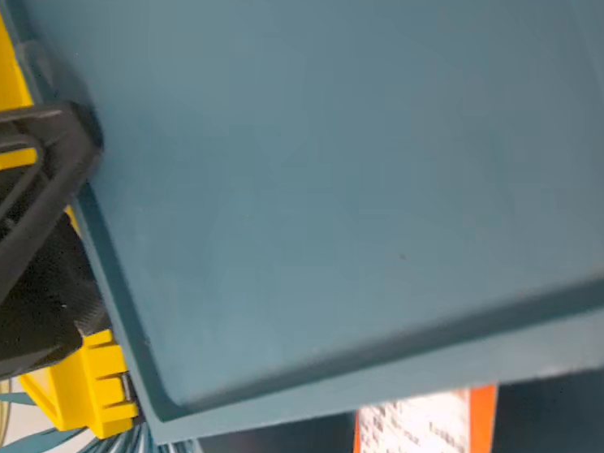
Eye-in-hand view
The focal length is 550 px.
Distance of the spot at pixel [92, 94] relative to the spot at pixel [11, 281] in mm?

59 mm

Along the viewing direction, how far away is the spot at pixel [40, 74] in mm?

198 mm

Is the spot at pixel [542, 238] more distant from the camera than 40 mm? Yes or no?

Yes

